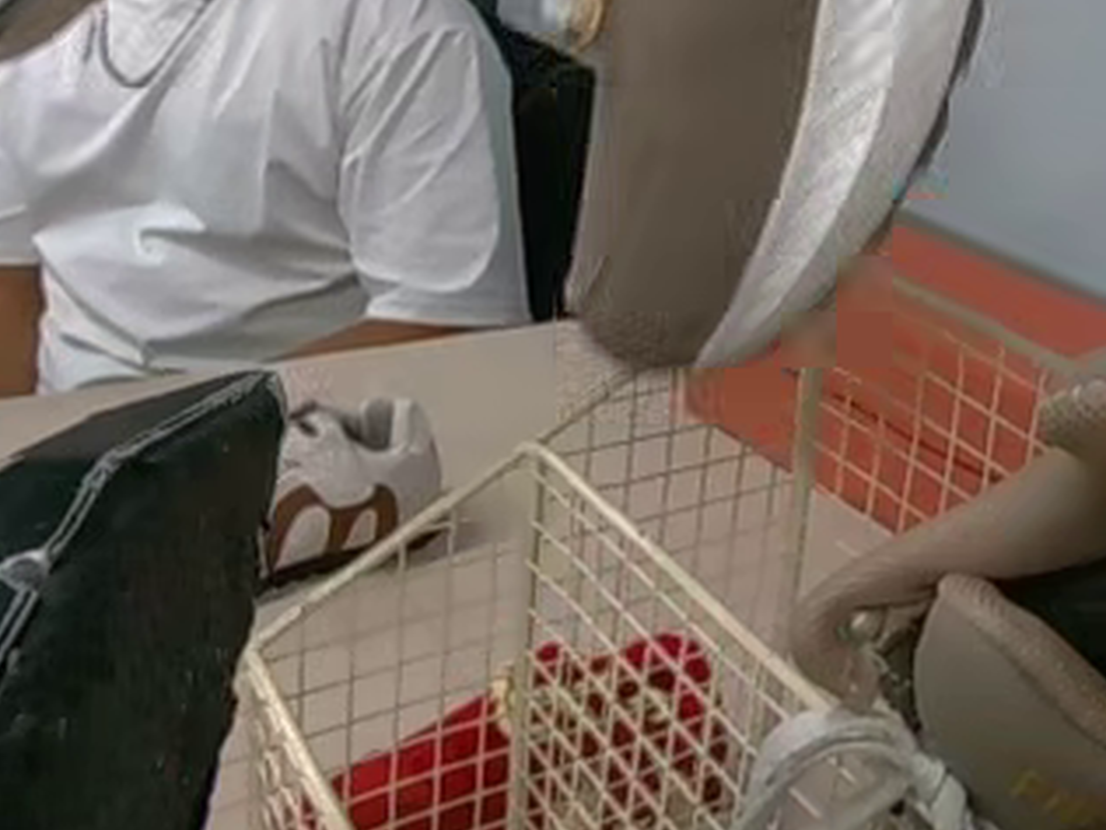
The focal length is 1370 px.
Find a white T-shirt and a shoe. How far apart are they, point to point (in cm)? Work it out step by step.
White T-shirt: at (306, 183), depth ≈ 92.3 cm
Shoe: at (362, 467), depth ≈ 56.2 cm
Difference in the image plane ≈ 18.1 cm
Depth difference = 92.3 − 56.2 = 36.1 cm
Distance = √(difference in the image plane² + depth difference²) = √(18.1² + 36.1²) = 40.4 cm
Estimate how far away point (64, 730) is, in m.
0.066
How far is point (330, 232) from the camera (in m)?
0.935
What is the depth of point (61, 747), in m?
0.066
